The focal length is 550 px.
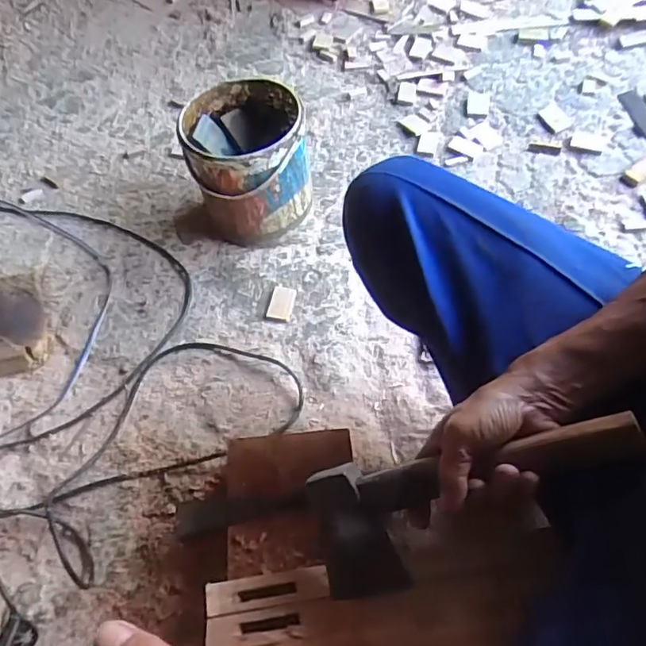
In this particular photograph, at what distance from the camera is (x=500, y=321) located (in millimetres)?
487

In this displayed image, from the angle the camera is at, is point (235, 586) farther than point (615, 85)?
No

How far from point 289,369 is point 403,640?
38.5 centimetres

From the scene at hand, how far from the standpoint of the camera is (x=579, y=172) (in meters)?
0.943

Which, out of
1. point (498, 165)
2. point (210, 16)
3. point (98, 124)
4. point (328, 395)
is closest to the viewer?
point (328, 395)

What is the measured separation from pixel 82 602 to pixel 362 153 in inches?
32.09

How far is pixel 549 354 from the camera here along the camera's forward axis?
1.450 ft

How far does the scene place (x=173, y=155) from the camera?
1018 millimetres

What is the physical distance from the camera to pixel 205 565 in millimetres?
662

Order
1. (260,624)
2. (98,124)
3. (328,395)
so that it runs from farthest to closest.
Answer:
(98,124) → (328,395) → (260,624)

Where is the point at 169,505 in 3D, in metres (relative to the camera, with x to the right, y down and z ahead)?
(-0.196, 0.233, 0.702)

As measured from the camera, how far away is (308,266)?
0.872 metres

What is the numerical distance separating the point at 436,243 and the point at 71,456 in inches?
22.33

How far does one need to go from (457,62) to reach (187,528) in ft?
3.284

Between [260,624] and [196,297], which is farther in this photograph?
[196,297]

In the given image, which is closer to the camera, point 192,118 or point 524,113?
point 192,118

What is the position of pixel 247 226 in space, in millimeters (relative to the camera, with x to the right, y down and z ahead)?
(-116, -148, 845)

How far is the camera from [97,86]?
3.727 feet

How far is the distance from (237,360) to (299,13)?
0.838 m

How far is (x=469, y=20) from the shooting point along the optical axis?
1.175 m

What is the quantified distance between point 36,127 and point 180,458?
761mm

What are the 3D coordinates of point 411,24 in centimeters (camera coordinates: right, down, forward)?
(18.9, -63.7, 117.6)

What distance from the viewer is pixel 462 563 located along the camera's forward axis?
0.524 metres
